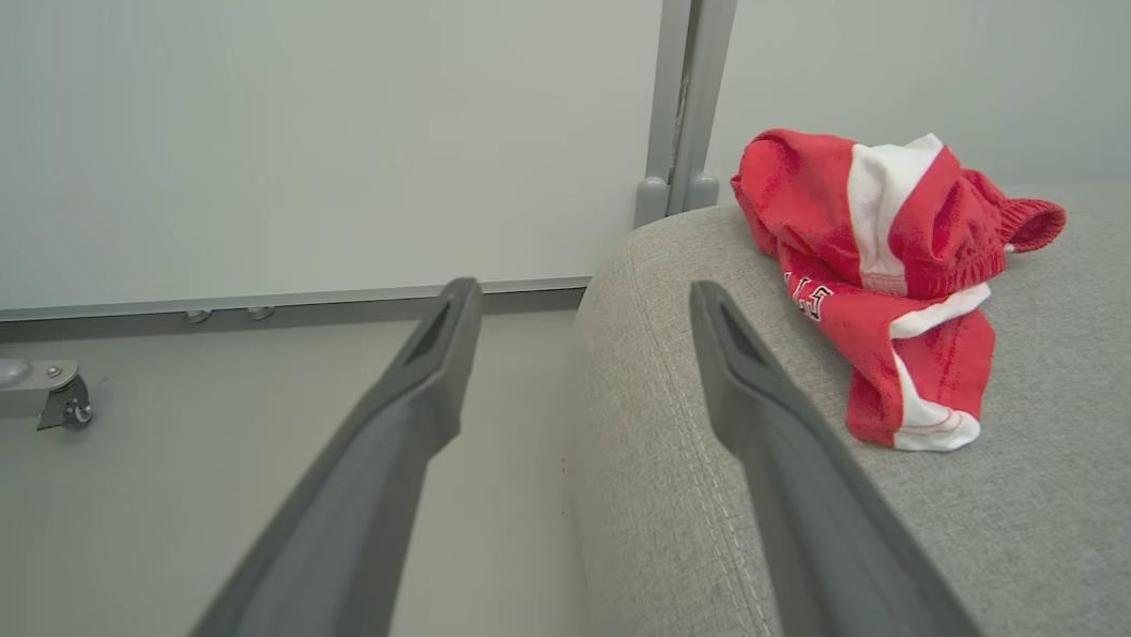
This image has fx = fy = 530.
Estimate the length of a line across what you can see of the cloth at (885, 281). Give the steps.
Actual size ≈ 14.1 cm
Endpoints: (749, 226), (990, 325)
Size in the image = √((990 - 749)² + (325 - 226)²) = 261 px
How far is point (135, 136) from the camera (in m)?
0.612
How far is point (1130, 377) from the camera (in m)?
0.242
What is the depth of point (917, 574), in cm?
5.4
